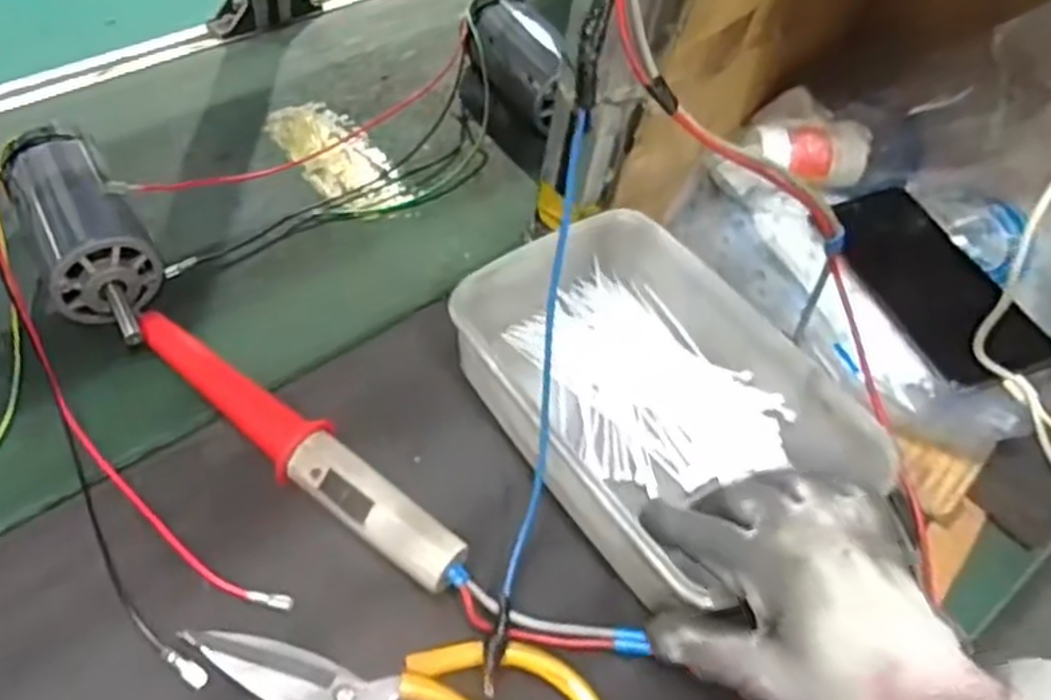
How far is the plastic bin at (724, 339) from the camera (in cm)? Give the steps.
Opposite edges: (470, 273), (731, 605)
Actual size ≈ 24.2 cm
Apparent size = √((731 - 470)² + (605 - 273)²) = 422 px
Focal length ≈ 810 px
Depth = focal length × actual size / apparent size = 810 × 24.2 / 422 = 46.5 cm
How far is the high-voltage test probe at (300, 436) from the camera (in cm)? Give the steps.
Opposite edges: (140, 322), (457, 564)
Actual size ≈ 22.7 cm
Apparent size = √((457 - 140)² + (564 - 322)²) = 399 px
Depth = focal length × actual size / apparent size = 810 × 22.7 / 399 = 46.1 cm
